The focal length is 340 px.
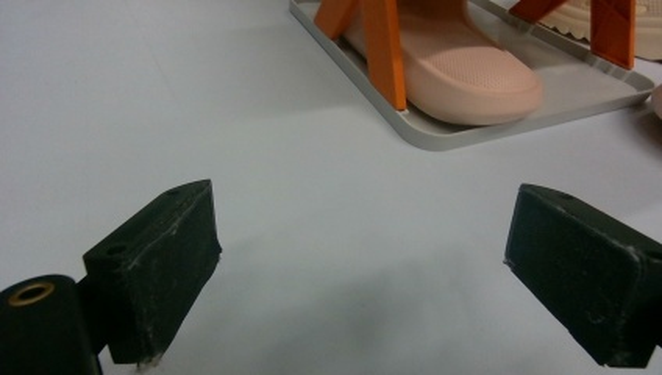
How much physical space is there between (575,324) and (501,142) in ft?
0.540

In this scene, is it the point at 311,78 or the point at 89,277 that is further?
the point at 311,78

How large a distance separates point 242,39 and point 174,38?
56mm

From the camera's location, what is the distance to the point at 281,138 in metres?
0.203

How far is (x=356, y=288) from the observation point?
14.0 centimetres

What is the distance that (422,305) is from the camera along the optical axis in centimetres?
13.7

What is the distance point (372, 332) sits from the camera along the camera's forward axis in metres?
0.128

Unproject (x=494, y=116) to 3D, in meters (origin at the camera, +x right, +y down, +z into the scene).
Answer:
(0.097, -0.042, 0.200)

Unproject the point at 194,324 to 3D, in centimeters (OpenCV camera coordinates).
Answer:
(-5.1, 5.0, 12.5)

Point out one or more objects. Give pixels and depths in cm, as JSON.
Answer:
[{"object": "smooth worktop", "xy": [234, 117], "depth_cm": 21.2}]

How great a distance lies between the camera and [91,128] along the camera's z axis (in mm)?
194

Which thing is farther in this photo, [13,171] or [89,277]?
[13,171]

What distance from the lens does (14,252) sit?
138mm

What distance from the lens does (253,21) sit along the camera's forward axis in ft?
1.050

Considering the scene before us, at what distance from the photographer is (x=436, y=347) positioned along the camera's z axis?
12.6cm

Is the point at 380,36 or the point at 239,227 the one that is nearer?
the point at 239,227

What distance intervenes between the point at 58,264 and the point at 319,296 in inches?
4.18

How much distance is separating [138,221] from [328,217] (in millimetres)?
99
